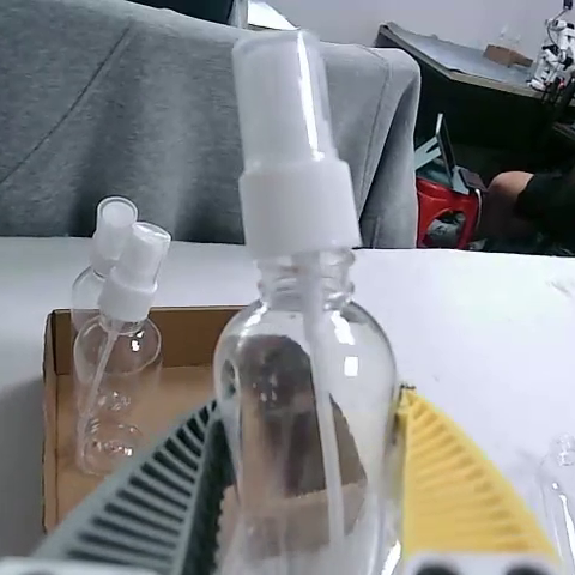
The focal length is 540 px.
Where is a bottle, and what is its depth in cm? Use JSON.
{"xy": [117, 346], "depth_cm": 28.5}
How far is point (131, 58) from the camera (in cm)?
47.1
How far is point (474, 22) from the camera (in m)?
2.31
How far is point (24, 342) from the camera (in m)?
0.41
